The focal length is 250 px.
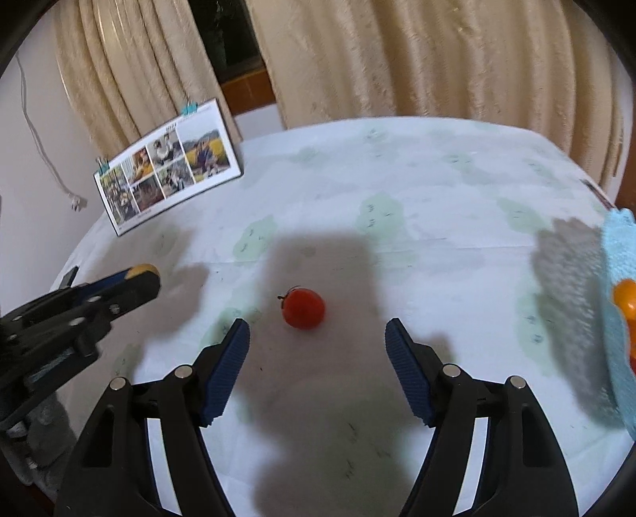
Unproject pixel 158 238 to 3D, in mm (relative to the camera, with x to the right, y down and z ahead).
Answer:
(-235, -34, 310)

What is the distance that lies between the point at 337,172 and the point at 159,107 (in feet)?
1.95

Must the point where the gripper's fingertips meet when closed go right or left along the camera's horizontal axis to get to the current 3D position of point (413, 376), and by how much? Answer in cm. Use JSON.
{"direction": "right", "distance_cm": 3.5}

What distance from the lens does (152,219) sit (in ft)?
1.21

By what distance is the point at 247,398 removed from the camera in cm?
13.2

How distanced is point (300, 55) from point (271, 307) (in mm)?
623

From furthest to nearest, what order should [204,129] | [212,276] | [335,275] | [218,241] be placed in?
[204,129]
[218,241]
[212,276]
[335,275]

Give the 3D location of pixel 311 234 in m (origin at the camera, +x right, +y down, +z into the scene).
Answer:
(-0.004, -0.023, 0.223)

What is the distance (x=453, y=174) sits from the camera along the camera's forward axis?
241mm

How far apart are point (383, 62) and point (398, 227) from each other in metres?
0.57

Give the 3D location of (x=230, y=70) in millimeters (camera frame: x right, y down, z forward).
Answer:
(-294, -658, 620)

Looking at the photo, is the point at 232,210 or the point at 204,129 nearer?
the point at 232,210

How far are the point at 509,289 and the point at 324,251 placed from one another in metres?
0.15

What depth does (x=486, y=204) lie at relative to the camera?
0.641 feet

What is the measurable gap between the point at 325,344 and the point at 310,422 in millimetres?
51

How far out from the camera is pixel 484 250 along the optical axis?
161 mm

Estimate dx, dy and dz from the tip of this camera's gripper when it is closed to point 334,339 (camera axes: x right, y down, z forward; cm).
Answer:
(1.1, 1.3, 1.9)

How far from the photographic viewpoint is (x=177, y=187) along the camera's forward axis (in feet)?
1.18

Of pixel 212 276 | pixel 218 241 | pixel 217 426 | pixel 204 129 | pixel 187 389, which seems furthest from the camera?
pixel 204 129

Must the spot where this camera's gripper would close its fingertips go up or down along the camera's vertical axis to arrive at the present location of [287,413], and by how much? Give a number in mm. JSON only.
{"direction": "down", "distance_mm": 52}

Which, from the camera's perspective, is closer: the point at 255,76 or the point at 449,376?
the point at 449,376

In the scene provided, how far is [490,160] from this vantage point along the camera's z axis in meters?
0.25

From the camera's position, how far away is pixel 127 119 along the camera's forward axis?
0.53 meters

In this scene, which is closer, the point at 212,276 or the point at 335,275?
the point at 335,275

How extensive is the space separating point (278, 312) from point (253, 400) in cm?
6.6

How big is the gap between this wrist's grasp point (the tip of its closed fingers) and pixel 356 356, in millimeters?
32

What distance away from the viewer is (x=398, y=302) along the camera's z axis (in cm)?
15.5
